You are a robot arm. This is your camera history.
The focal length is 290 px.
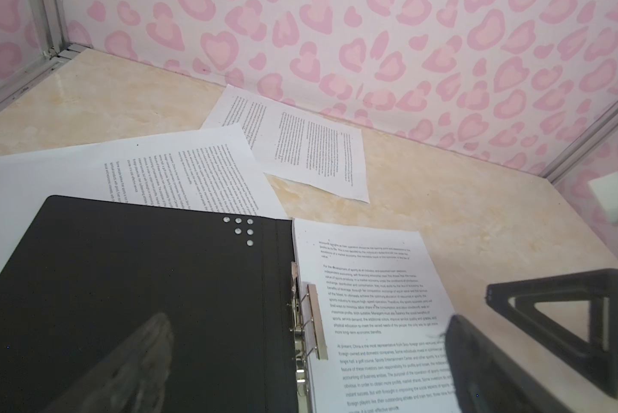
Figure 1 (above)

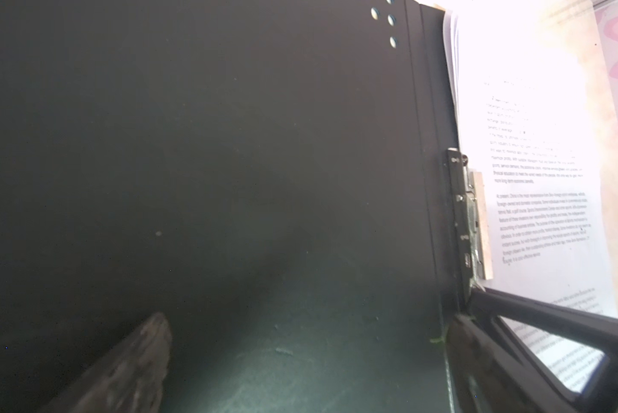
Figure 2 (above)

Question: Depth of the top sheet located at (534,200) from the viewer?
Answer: The camera is 26.0 cm from the top sheet located at (534,200).

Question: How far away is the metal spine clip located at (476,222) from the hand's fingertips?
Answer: Distance is 16.0 cm.

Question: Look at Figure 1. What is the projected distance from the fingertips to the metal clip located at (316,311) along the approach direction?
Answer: Something like 13.9 cm.

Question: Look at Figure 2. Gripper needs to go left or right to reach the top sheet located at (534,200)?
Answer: From what I can see, right.

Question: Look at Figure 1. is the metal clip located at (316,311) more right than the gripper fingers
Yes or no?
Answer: yes

